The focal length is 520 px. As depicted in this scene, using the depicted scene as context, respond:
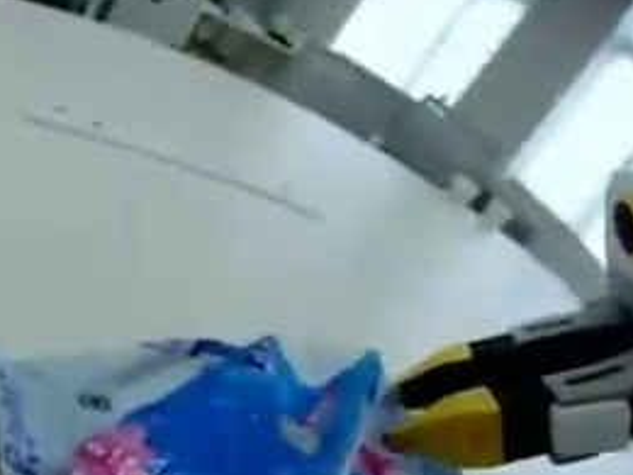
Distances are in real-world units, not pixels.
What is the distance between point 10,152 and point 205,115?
1.095 ft

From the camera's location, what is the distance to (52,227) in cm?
24.8

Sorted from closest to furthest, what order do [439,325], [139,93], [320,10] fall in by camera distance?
[439,325]
[139,93]
[320,10]

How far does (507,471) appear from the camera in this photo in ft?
1.076

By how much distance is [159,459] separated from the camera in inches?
5.56

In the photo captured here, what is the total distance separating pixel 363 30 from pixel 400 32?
0.435 metres

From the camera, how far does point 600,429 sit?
0.167m

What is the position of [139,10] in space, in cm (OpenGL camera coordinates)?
(-94.0, 141.0, -275.4)

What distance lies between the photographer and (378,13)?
4.039 meters

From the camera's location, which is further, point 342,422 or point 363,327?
point 363,327

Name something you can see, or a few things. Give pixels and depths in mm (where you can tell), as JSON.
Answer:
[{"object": "white table", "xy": [122, 59]}, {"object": "long white power strip", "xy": [171, 159], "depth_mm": 420}]

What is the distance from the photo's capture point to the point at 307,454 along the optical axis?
0.162 m

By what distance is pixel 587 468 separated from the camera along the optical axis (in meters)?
0.456

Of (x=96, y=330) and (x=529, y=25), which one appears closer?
(x=96, y=330)

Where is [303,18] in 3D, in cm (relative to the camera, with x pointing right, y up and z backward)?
(-4.0, 216.0, -473.6)

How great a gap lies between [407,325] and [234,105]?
1.514 feet

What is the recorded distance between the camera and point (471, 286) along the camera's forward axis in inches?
26.83

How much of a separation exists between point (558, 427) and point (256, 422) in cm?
11.4
